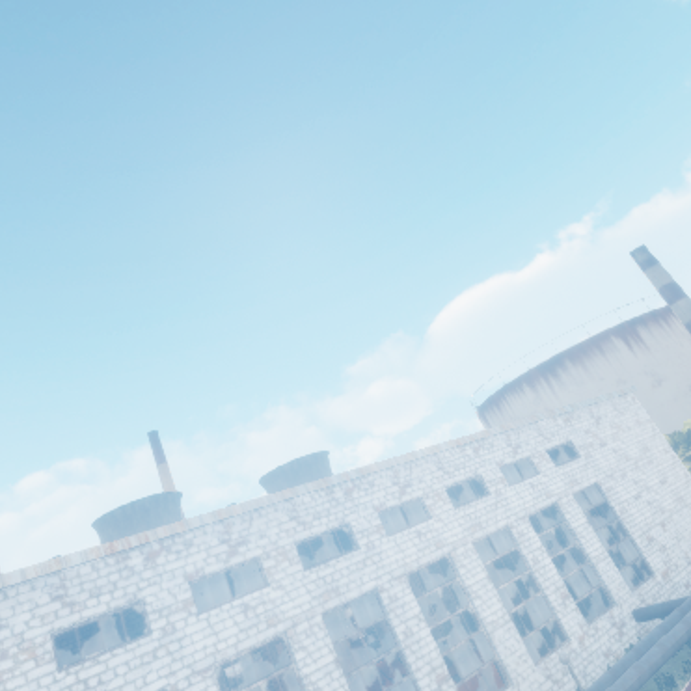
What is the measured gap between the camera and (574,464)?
36.5m

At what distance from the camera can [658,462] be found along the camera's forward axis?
41.9 metres

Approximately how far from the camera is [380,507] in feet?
87.2

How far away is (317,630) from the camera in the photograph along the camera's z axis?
22.0 metres

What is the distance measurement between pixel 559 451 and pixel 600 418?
13.3 ft

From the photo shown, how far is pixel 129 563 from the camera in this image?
19.2 meters

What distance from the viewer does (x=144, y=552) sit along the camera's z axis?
1966cm

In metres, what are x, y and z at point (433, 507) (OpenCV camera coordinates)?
(3.65, 7.29, 28.33)

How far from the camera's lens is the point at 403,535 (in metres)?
26.5

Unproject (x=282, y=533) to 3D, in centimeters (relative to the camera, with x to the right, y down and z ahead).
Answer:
(-258, 712, 2307)

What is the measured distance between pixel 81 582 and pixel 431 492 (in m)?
16.0

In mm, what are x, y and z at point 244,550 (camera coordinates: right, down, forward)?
(-3788, 7382, 21829)

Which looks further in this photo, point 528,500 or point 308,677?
point 528,500

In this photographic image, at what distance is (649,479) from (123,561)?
32963 millimetres

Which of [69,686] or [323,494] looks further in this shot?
[323,494]

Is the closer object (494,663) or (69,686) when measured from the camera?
(69,686)

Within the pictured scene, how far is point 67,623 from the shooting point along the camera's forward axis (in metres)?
17.3

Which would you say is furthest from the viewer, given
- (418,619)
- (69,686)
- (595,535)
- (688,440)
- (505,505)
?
(688,440)

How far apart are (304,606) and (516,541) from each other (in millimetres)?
12508

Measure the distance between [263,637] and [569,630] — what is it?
50.6ft

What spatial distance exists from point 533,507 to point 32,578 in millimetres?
23952

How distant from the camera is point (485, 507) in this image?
30325mm

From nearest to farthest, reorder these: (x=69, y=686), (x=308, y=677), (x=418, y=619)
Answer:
(x=69, y=686), (x=308, y=677), (x=418, y=619)
